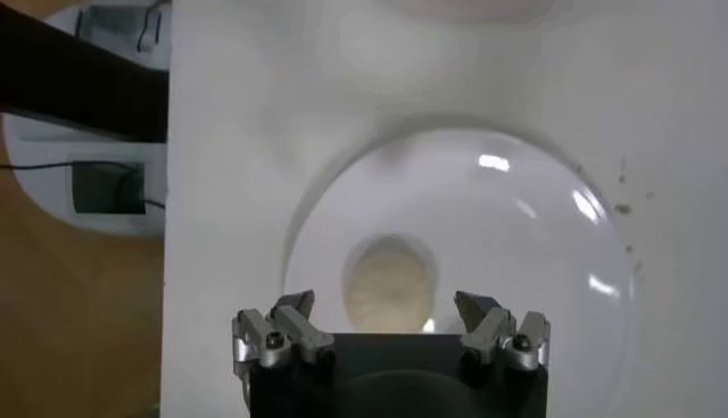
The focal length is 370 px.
Q1. Which is more close to camera, the surface at <50, 226> or the surface at <481, 223>?
A1. the surface at <481, 223>

Q2. how far away is the baozi at pixel <390, 281> from the camera in this shot
Give it in mm. A rough figure will do.
A2. 349mm

Q3. When you look at this picture and think about how far things are from the camera, which would you say is nearer, the surface at <701, 358> or the surface at <57, 343>?
A3. the surface at <701, 358>

Q4. What's the spatial distance between the baozi at pixel <390, 281> and the surface at <50, 226>? Give it in mm. A rough figure will do.
A4. 1260mm

Q5. If you stretched a string from the surface at <57, 343> straight to the surface at <572, 140>, how long would it be? Give it in mm. A rough figure will do.
A5. 1453mm

Q6. Depth estimate for the surface at <448, 47>, please. Give it in mm. A rough figure will do.
A6. 368mm

Q7. Now find how far the surface at <448, 47> is from the surface at <481, 223>. Give it in mm. A rough figure will do.
A7. 177mm

Q8. So how far away from us is the surface at <572, 140> in this picture? Give it in mm. A rough figure will do.
A8. 366mm

